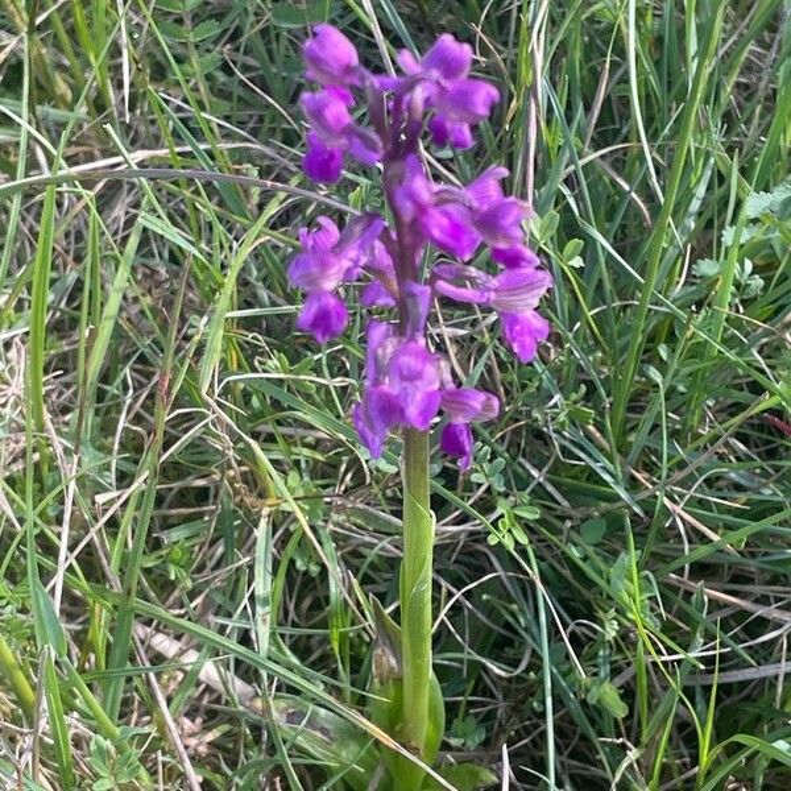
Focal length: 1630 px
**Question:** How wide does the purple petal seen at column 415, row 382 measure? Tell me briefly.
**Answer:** Probably around 0.3 inches.

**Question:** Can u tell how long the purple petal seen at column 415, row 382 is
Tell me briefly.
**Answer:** around 0.6 inches

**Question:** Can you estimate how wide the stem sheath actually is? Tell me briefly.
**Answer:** Approximately 0.2 inches.

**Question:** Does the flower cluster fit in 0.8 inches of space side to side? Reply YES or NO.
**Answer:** NO

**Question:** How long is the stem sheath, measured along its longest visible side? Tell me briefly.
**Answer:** About 2.8 inches.

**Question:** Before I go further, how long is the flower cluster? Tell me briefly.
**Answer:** around 3.2 inches

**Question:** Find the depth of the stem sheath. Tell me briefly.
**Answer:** Roughly 13.1 inches.

